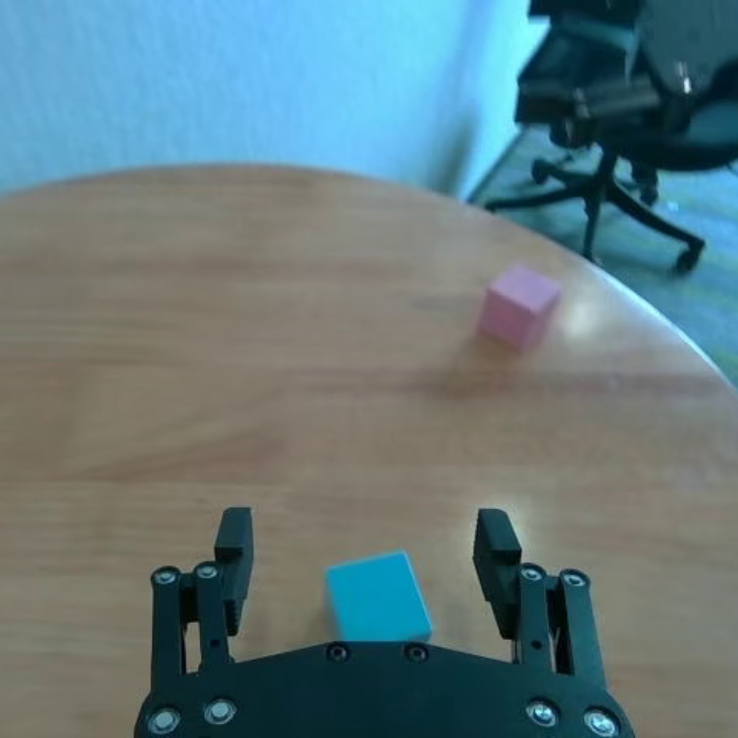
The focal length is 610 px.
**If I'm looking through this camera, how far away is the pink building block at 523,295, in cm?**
32.3cm

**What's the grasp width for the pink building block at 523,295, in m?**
0.038m

